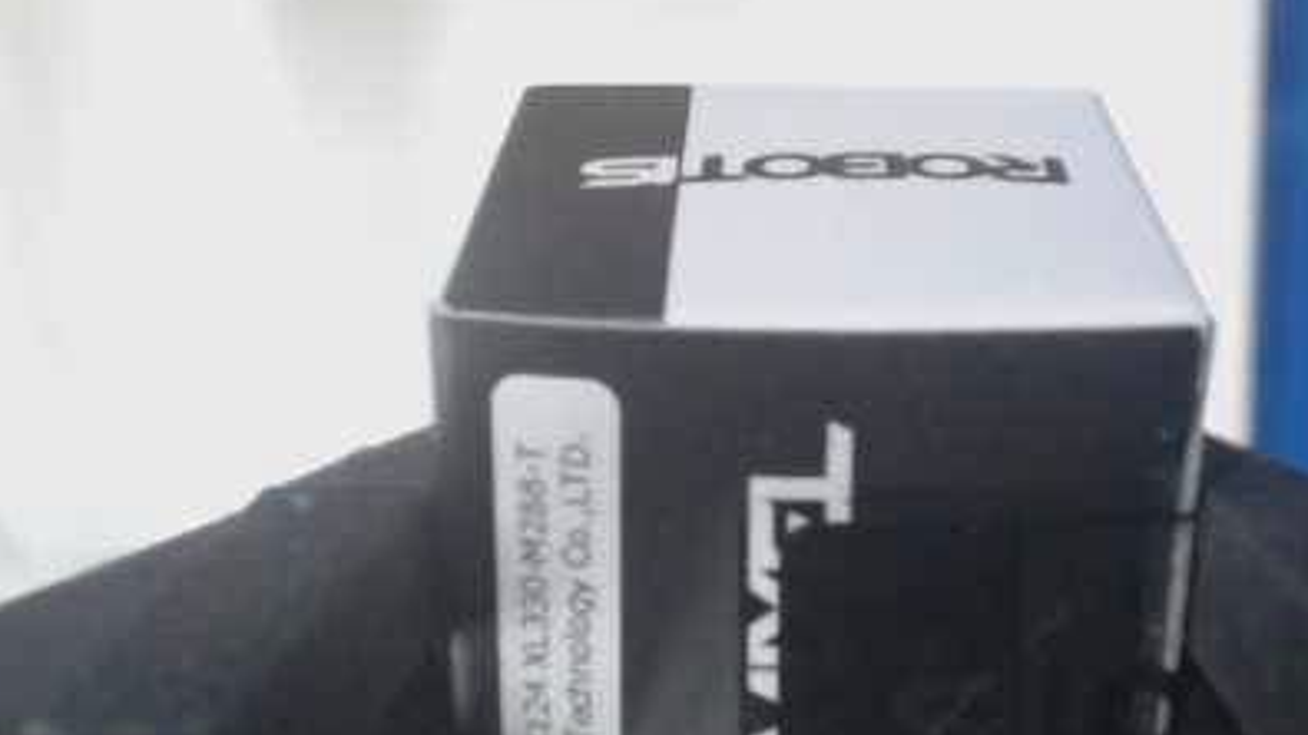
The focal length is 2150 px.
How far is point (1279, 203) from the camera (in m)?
0.434
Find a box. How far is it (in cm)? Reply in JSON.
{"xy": [822, 375], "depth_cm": 12.9}
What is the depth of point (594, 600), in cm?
13.7
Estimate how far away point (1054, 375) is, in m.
0.129
